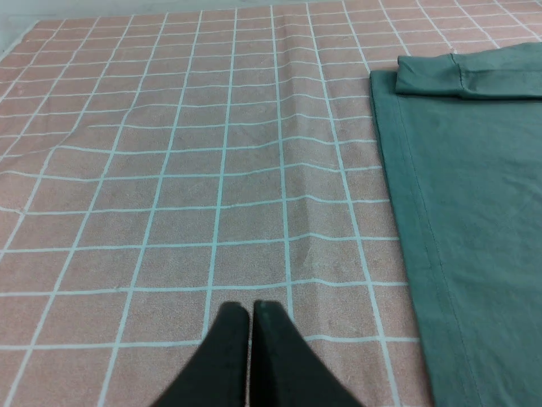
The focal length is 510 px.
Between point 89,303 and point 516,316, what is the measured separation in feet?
0.779

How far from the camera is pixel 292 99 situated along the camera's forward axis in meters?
0.485

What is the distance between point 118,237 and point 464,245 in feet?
0.732

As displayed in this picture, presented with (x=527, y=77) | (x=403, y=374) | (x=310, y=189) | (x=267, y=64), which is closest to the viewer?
(x=403, y=374)

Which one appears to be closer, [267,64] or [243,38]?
[267,64]

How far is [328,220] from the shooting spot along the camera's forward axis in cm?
34.7

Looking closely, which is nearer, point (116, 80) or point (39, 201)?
point (39, 201)

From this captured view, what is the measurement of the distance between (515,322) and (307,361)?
229 mm

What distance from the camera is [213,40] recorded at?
2.047ft

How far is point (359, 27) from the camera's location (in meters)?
0.635

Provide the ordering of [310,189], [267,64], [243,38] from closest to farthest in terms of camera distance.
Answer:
[310,189] → [267,64] → [243,38]

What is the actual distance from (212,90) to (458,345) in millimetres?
348

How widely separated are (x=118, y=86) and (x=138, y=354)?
347 millimetres

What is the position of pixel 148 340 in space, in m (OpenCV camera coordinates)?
(-0.066, 0.074, 0.272)

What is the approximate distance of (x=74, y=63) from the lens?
0.584 metres

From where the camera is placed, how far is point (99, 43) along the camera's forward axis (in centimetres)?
63.1

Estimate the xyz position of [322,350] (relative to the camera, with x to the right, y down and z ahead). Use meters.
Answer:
(0.026, 0.076, 0.264)

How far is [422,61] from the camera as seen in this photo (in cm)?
51.0

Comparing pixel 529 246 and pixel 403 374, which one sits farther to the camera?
pixel 529 246

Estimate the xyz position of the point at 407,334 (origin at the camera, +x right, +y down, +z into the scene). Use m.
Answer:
(0.071, 0.069, 0.272)

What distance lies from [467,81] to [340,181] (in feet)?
0.614

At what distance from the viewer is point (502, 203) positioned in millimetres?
355

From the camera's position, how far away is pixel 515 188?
368mm
